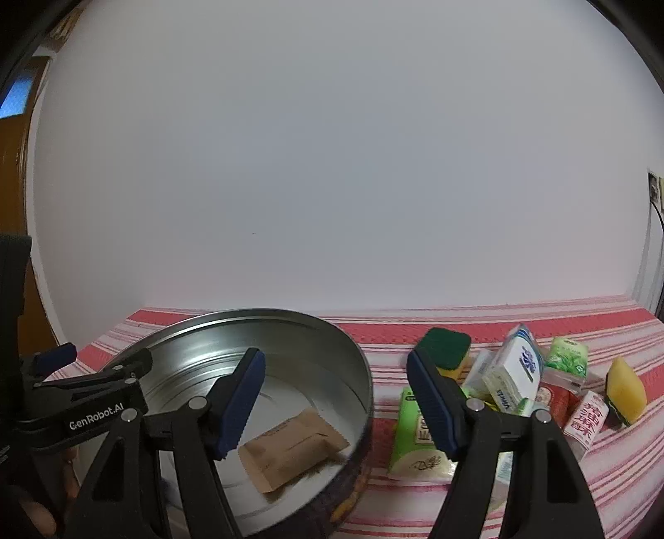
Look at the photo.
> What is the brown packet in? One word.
Tin
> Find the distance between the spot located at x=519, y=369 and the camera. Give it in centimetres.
16.3 cm
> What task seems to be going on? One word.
Packing
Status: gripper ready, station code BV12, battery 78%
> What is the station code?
BV12
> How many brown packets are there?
There is one brown packet.
